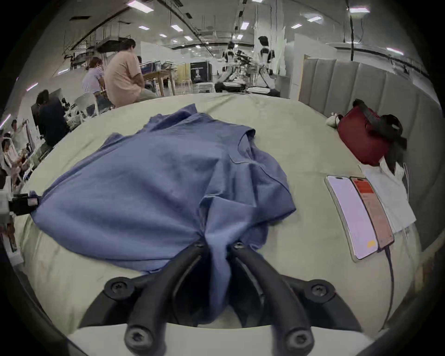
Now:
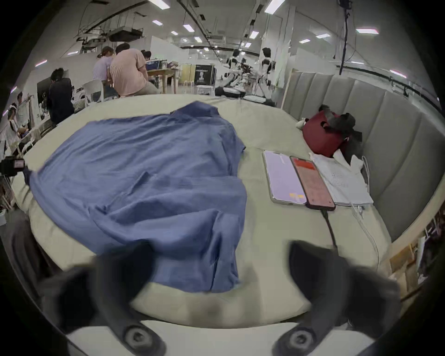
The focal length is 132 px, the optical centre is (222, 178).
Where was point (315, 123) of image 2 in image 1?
[354, 123]
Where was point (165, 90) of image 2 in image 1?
[163, 93]
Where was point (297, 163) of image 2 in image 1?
[359, 188]
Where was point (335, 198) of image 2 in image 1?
[393, 227]
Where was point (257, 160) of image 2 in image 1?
[326, 196]
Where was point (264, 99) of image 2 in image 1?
[268, 89]
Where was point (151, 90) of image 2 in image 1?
[148, 95]
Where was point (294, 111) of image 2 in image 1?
[314, 102]
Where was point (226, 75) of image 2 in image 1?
[224, 69]
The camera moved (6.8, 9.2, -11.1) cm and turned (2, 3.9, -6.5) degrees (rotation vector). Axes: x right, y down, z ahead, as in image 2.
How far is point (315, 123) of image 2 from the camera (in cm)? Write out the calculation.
In image 1: (354, 123)
Lens distortion: too large to triangulate
Estimated depth ~ 40.6 cm
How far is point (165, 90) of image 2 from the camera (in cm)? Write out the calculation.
In image 1: (163, 93)
Lens distortion: too large to triangulate
Estimated depth ~ 157.8 cm
